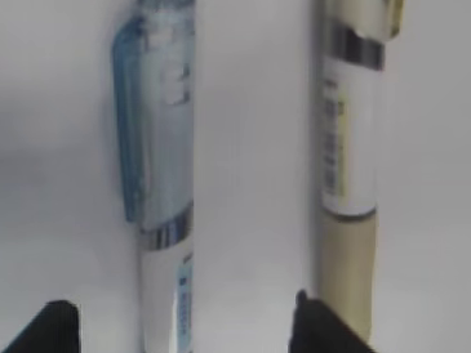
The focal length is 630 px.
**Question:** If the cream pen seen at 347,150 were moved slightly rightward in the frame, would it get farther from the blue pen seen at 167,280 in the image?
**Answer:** yes

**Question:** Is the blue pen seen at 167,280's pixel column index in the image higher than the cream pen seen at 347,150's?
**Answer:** no

